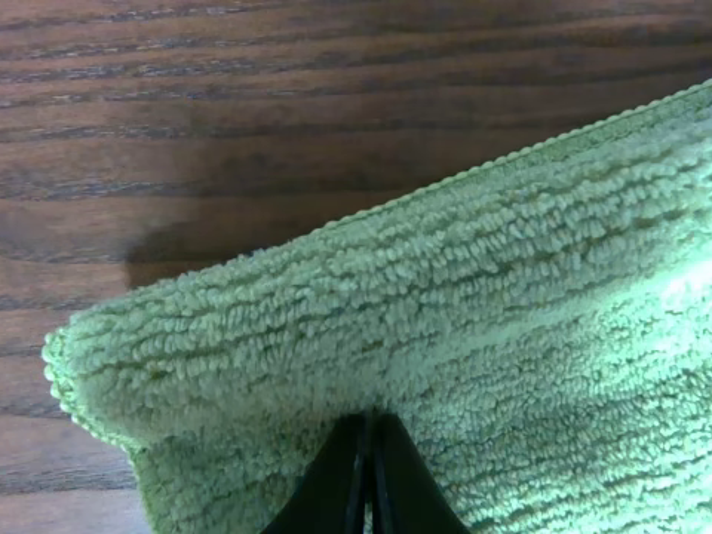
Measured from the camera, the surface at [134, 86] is 0.091 m away.
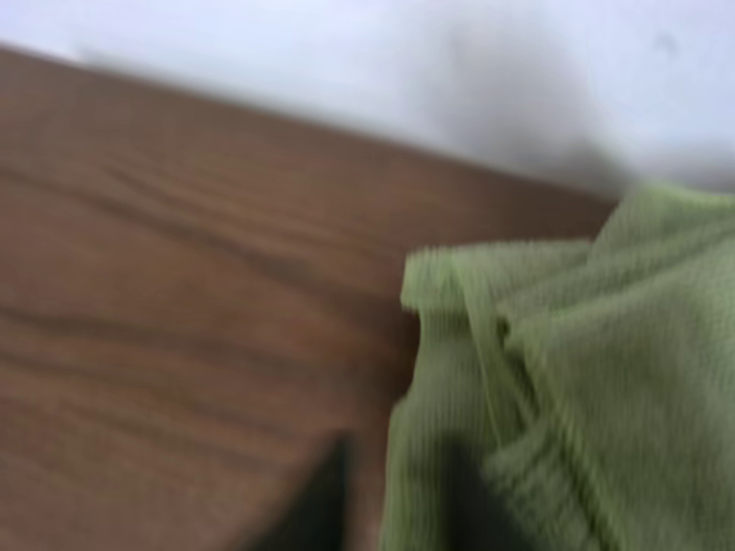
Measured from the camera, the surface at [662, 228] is 0.148 m away.
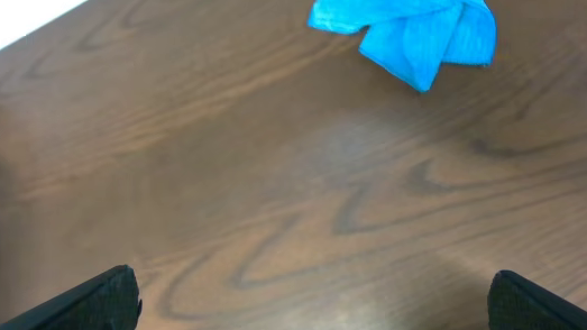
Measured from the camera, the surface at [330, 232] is 0.401 m away.
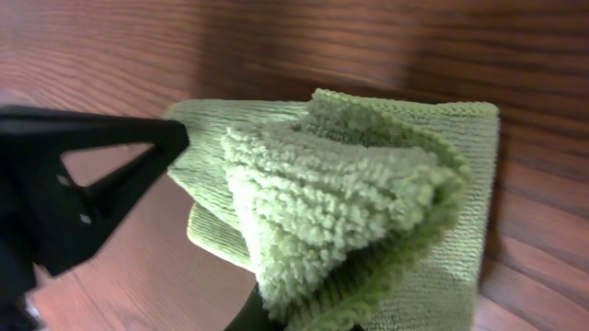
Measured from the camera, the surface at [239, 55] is 0.183 m away.
